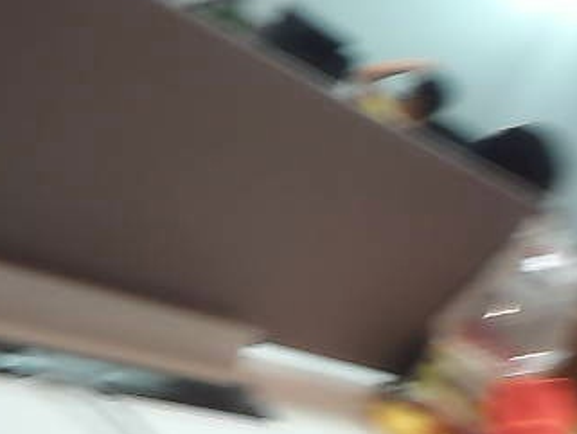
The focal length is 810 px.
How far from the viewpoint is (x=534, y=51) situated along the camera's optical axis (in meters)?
4.975

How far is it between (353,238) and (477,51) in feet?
13.509

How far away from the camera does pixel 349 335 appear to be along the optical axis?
1.076 m

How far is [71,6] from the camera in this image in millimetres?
679

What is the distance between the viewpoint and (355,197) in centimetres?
95.5

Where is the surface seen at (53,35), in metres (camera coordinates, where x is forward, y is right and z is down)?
(0.683, -0.201, -0.155)

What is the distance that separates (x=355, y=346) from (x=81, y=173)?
1.588 ft

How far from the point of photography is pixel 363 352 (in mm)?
1108

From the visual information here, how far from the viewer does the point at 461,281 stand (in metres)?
1.133

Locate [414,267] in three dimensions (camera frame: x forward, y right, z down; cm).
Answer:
(107.1, 16.2, 6.5)

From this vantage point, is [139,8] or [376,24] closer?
[139,8]

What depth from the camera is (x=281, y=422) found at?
898 mm

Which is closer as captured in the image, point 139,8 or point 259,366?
point 139,8

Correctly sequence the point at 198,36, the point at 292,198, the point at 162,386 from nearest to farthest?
the point at 198,36
the point at 162,386
the point at 292,198

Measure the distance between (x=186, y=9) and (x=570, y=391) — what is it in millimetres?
759

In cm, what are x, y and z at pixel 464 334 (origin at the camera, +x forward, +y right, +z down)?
(109.1, 22.9, 15.3)

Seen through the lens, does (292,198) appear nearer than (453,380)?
Yes

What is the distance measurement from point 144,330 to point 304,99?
0.294 meters

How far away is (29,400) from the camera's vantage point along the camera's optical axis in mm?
672

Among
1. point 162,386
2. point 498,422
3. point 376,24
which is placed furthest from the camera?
point 376,24

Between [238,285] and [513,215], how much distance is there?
406 millimetres

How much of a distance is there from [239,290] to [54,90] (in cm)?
34.1

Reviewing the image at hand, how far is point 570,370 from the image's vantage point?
114.8cm
